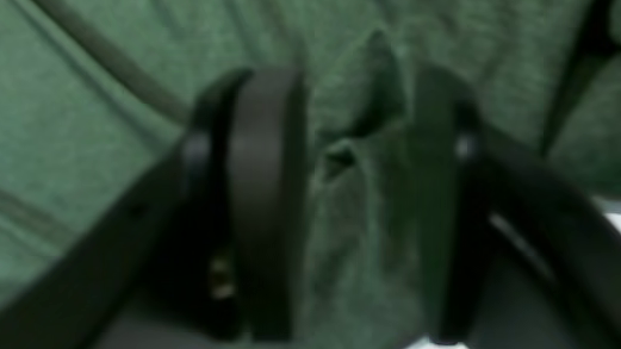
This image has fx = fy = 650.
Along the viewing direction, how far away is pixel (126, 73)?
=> I'd say 320 mm.
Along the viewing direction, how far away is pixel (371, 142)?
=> I'd say 215 mm.
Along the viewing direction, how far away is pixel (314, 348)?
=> I'd say 219 mm.
